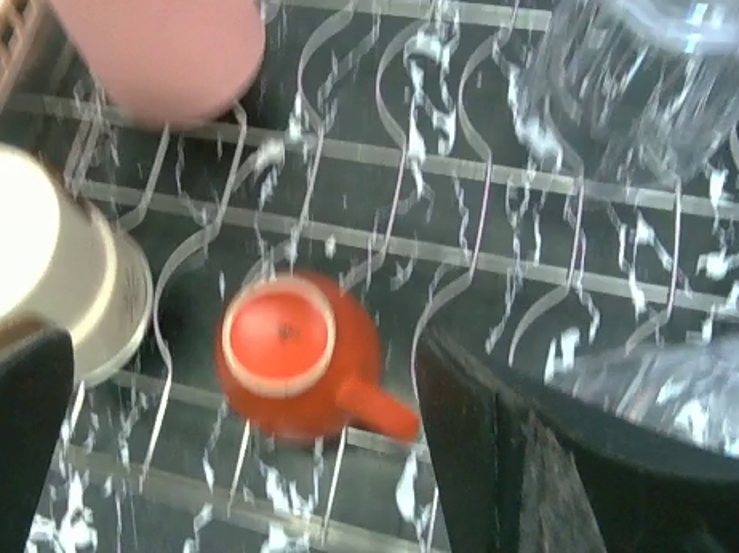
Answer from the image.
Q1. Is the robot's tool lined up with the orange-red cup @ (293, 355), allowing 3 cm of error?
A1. no

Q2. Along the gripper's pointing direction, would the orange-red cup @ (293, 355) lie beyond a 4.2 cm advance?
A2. no

